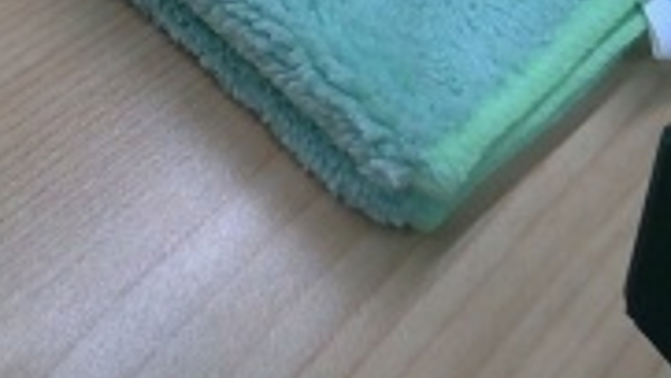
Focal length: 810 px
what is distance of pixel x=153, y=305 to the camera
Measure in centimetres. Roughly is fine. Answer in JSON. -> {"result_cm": 14}
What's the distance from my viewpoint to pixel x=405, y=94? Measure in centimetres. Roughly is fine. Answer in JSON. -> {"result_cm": 14}
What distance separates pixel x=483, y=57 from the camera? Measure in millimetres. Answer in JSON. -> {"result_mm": 149}
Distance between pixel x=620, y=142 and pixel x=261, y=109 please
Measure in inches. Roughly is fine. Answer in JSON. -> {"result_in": 3}
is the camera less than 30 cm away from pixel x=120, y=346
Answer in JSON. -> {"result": true}
